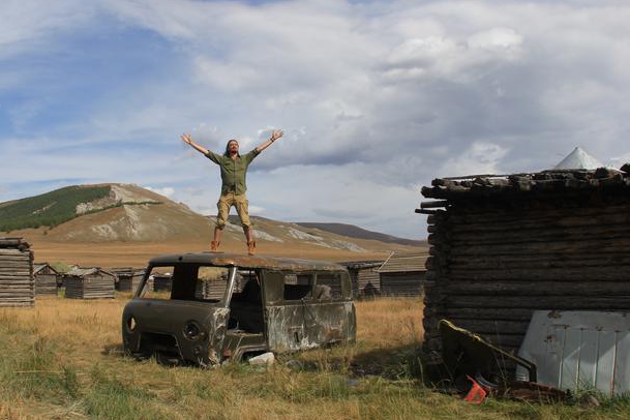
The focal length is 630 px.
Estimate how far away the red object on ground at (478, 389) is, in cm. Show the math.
Endpoints: (468, 375), (468, 403)
Real size ≈ 30.4 cm
Size in pixels = 403 - 375 = 28 px
Depth = focal length × real size / size in pixels = 630 × 30.4 / 28 = 684.0 cm
